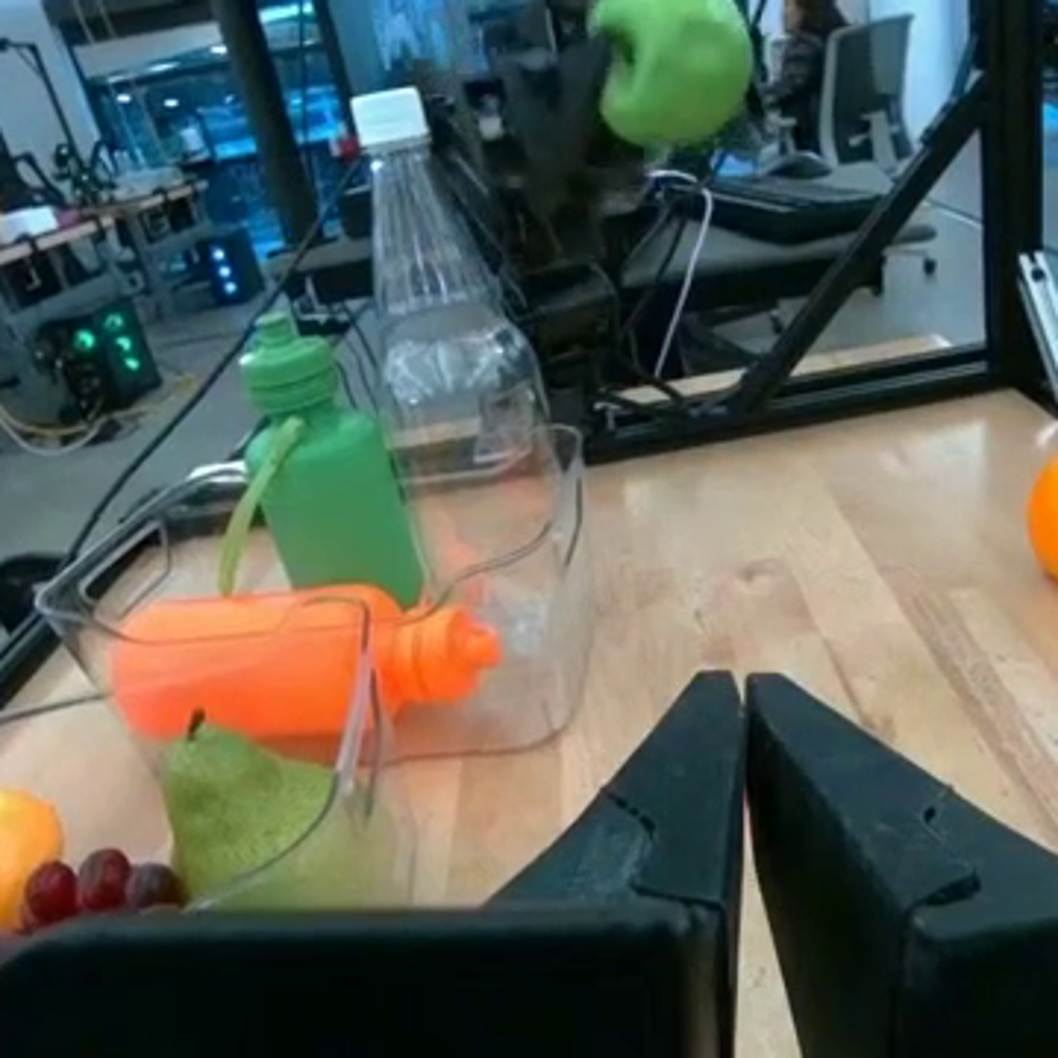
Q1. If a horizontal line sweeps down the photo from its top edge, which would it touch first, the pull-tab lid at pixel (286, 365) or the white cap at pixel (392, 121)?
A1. the white cap

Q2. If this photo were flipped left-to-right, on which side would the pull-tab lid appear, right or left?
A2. right

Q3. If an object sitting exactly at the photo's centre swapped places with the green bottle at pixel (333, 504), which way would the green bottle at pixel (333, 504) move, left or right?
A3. right

